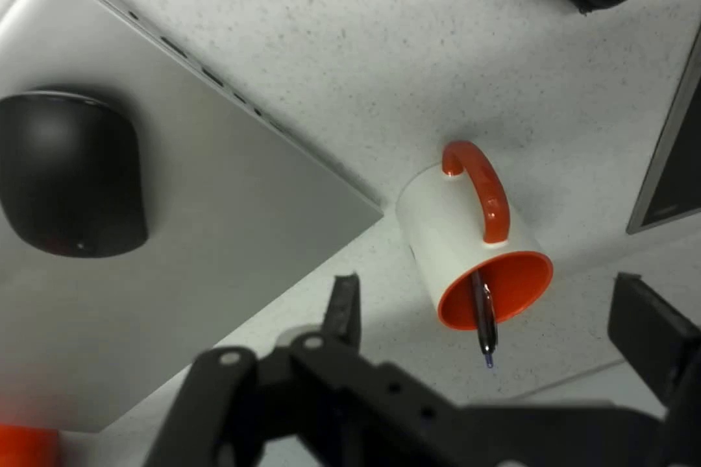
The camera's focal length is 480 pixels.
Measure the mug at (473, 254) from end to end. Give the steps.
Physical size ≈ 12.6 cm
Edges: (422, 172), (512, 316)
Size in pixels = √((512 − 422)² + (316 − 172)²) = 170 px
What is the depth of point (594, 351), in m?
0.480
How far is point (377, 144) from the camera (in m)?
0.327
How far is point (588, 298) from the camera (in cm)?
51.4
